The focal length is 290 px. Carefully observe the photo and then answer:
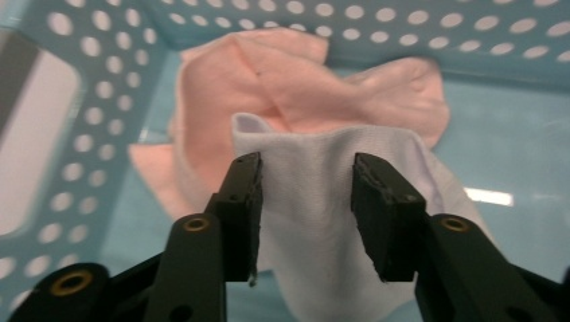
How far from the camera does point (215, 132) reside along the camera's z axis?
0.154 metres

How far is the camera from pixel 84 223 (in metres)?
0.152

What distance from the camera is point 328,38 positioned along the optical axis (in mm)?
164

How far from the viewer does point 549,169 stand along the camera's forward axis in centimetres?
14.8

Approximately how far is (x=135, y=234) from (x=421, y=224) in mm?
155

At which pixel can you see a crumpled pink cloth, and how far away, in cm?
(282, 74), 14.1 cm

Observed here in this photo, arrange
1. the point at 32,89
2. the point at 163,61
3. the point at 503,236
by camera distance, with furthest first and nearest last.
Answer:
the point at 163,61 > the point at 503,236 > the point at 32,89

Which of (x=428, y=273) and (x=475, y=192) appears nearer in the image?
(x=428, y=273)

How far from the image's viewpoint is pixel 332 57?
176 millimetres

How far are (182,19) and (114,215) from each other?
4.86 inches

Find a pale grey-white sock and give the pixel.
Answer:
[323,215]

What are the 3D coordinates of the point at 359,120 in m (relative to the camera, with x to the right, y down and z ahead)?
(0.039, -0.021, 0.150)

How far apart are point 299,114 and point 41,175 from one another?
0.405 ft

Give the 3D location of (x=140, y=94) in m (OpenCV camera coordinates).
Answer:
(-0.087, -0.040, 0.177)

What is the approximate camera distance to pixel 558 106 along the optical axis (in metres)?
0.155

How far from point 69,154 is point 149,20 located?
9.1cm

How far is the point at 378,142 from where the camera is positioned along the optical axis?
11.1 cm

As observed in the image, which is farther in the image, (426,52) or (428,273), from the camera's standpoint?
(426,52)

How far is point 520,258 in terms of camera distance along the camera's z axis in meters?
0.139
